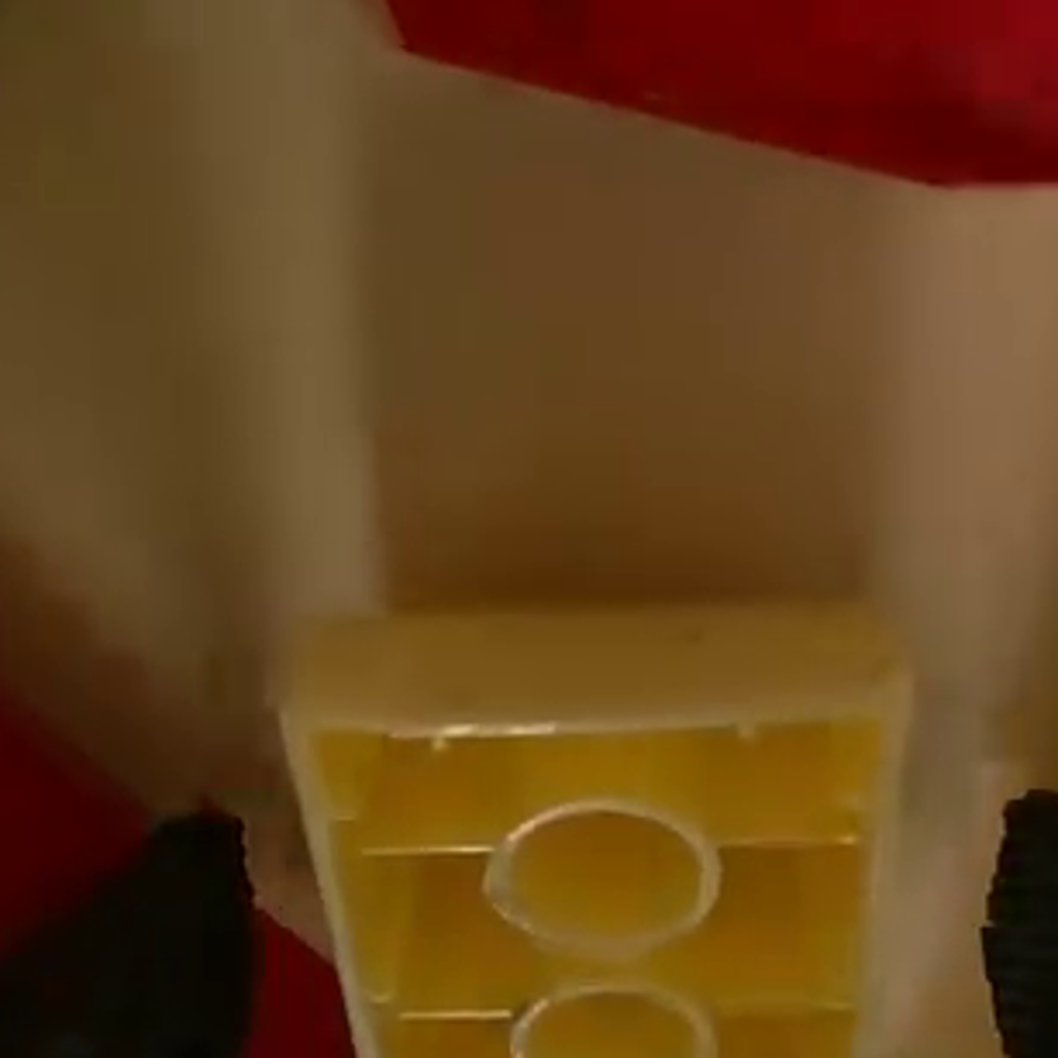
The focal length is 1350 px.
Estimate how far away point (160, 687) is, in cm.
10.2
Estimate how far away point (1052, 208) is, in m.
0.08
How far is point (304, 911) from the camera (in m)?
0.11
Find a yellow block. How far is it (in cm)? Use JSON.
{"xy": [608, 890], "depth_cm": 9.3}
